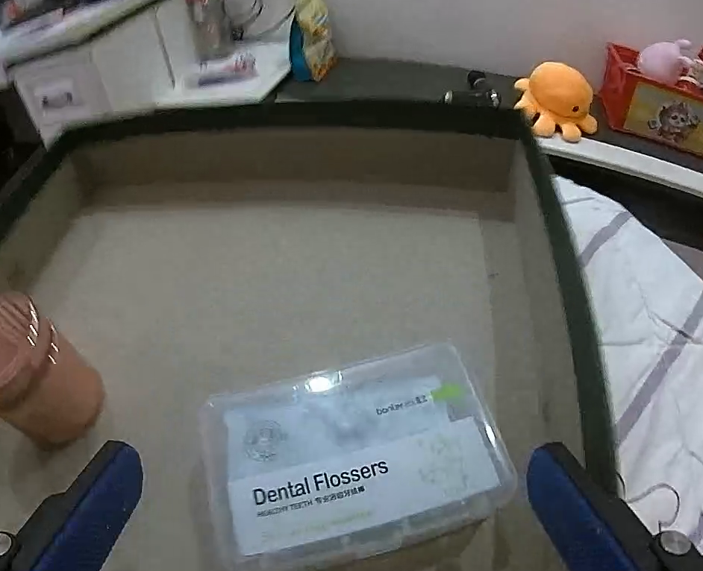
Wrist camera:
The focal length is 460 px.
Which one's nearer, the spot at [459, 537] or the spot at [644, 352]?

the spot at [459, 537]

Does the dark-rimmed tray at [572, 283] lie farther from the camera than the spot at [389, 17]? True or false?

false

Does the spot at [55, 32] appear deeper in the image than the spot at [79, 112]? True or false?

false

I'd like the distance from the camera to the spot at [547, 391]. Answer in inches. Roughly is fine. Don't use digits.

six inches

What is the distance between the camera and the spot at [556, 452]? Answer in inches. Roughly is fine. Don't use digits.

four inches

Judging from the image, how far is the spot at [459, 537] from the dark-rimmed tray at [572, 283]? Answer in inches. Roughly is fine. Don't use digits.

four inches

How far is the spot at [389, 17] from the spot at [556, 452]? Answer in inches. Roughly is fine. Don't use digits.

forty-nine inches

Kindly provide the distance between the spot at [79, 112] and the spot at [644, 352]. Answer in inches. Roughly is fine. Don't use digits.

forty-five inches

